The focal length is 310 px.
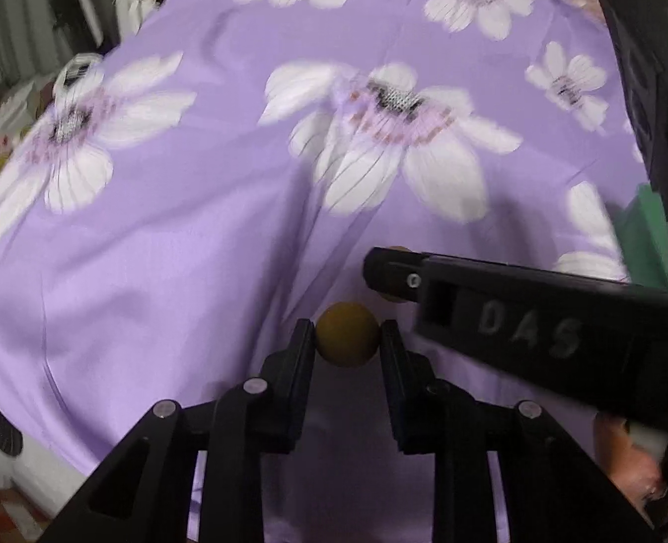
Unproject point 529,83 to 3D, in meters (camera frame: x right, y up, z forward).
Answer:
(0.332, 0.318, 0.367)

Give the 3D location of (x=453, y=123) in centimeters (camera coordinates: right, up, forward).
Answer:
(9.6, 12.0, 21.4)

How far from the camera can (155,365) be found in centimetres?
12.1

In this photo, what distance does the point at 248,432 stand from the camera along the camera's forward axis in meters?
0.064

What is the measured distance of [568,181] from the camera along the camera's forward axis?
21.5 centimetres

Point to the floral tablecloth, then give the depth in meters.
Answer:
(161, 275), 0.139 meters

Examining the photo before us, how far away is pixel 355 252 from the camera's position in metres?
0.171

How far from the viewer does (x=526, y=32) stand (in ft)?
1.155

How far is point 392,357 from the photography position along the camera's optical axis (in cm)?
9.4

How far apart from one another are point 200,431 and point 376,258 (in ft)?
0.309

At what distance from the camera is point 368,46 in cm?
30.3

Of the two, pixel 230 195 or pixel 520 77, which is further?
pixel 520 77

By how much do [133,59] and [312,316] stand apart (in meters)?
0.357

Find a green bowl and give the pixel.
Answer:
[645,236]

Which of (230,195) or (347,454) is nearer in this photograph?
(347,454)

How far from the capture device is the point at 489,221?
20.2 cm

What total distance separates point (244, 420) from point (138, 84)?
311mm

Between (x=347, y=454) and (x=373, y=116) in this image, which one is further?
(x=373, y=116)

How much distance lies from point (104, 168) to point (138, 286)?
110 mm
